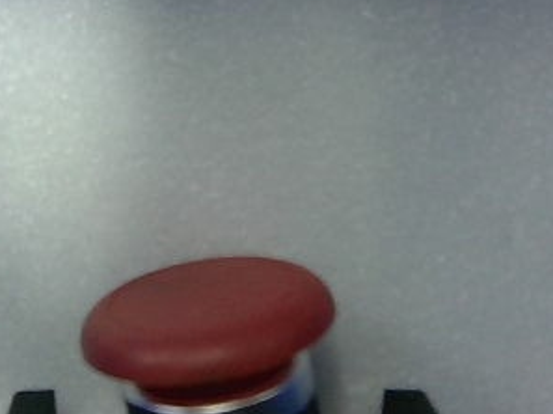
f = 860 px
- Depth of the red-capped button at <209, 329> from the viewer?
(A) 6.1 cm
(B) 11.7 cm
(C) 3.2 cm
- B
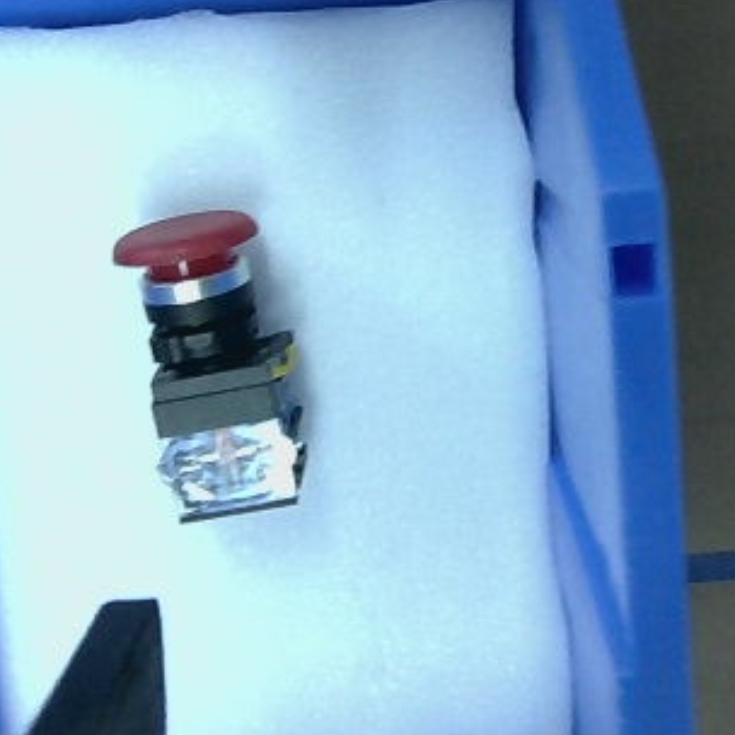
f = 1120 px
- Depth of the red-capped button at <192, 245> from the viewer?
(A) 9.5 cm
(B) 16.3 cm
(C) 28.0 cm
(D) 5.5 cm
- C
